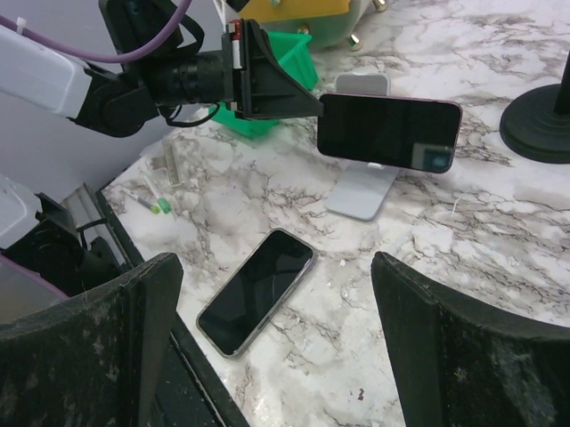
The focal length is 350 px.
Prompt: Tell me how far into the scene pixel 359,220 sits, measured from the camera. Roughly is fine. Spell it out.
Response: forty-one centimetres

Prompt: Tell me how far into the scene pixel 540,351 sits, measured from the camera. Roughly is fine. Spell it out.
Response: five centimetres

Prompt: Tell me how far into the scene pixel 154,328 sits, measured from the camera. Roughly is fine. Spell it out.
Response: twelve centimetres

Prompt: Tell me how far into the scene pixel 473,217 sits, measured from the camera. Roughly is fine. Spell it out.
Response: thirty-six centimetres

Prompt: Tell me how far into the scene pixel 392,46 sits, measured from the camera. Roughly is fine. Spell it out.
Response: fifty-nine centimetres

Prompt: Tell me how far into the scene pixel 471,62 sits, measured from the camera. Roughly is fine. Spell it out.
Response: forty-nine centimetres

